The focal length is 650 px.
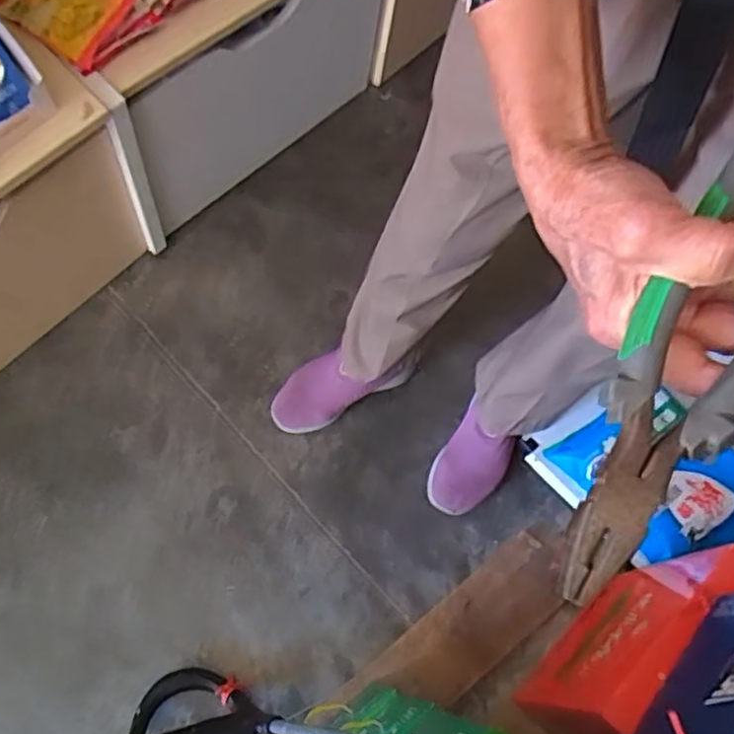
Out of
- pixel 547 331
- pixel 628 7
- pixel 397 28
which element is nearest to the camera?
pixel 628 7

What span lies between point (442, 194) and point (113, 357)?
621 mm

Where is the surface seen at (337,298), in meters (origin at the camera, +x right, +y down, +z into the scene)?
(-0.054, -0.108, 1.107)

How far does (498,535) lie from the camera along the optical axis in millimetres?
986

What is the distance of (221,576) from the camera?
35.36 inches

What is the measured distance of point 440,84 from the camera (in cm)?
58.8

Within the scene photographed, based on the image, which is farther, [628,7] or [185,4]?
[185,4]

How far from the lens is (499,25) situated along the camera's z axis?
35.0 centimetres

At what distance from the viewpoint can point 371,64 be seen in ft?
4.068

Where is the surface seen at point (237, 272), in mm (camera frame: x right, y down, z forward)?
(-223, -155, 1104)

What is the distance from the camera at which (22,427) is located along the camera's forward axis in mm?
932

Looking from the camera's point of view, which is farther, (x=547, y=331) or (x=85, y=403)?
(x=85, y=403)

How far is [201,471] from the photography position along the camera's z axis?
0.957 m

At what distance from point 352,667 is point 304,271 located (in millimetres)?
639

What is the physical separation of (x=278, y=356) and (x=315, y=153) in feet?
1.327

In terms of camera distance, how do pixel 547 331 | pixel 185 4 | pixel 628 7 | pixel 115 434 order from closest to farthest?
pixel 628 7 → pixel 547 331 → pixel 185 4 → pixel 115 434

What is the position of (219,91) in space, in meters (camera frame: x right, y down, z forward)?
(-0.236, -0.421, 1.050)

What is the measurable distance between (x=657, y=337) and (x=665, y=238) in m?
0.040

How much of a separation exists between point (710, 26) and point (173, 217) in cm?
79.9

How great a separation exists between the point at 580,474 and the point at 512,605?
21.1cm

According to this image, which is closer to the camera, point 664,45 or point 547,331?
point 664,45

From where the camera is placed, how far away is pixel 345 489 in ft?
3.238

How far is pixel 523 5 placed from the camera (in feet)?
1.130
